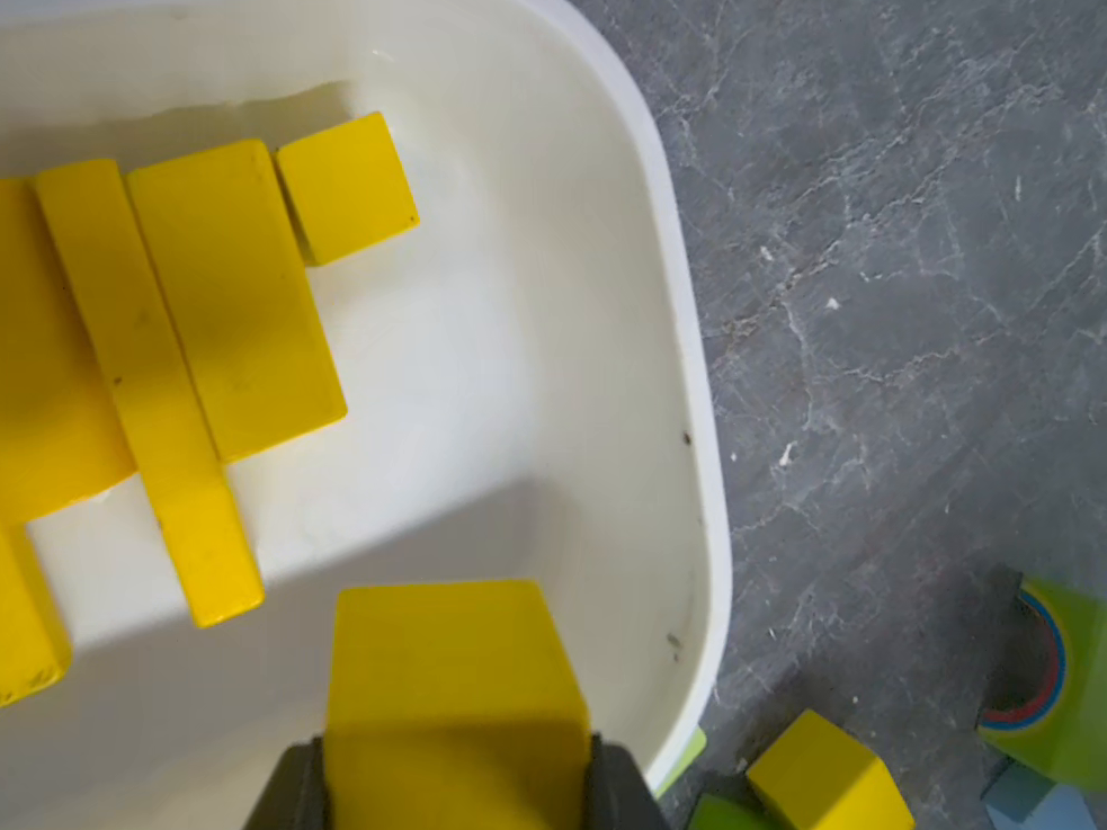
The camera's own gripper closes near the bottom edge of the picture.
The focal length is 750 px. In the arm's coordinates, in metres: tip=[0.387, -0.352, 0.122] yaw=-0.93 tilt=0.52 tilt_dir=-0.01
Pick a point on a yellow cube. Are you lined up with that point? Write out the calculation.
Yellow cube: at (452, 668)
Going straight down, the gripper lands at: (450, 793)
Offset right in the picture ≈ 0.001 m
Offset up in the picture ≈ 0.016 m
Picture right, in the arm's axes = (cos(yaw), sin(yaw)) = (cos(-0.93), sin(-0.93)) = (0.598, -0.802)
Picture up, in the arm's axes = (-sin(yaw), cos(yaw)) = (0.802, 0.598)
Move = offset right × picture right + offset up × picture up = 0.001 × (0.598, -0.802) + 0.016 × (0.802, 0.598) = (0.013, 0.009) m
New position = tip + move = (0.387, -0.352) + (0.013, 0.009) = (0.400, -0.343) m
Length of the move = √(0.013² + 0.009²) = 0.016 m
Lined up (within 0.02 m)? 0.016 < 0.02, so yes
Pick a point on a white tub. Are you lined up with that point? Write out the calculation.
White tub: at (645, 178)
Going straight down, the gripper lands at: (450, 793)
Offset right in the picture ≈ 0.052 m
Offset up in the picture ≈ 0.081 m
Picture right, in the arm's axes = (cos(yaw), sin(yaw)) = (cos(-0.93), sin(-0.93)) = (0.598, -0.802)
Picture up, in the arm's axes = (-sin(yaw), cos(yaw)) = (0.802, 0.598)
Move = offset right × picture right + offset up × picture up = 0.052 × (0.598, -0.802) + 0.081 × (0.802, 0.598) = (0.096, 0.007) m
New position = tip + move = (0.387, -0.352) + (0.096, 0.007) = (0.483, -0.345) m
Length of the move = √(0.096² + 0.007²) = 0.096 m
Lined up (within 0.02 m)? 0.096 ≥ 0.02, so no
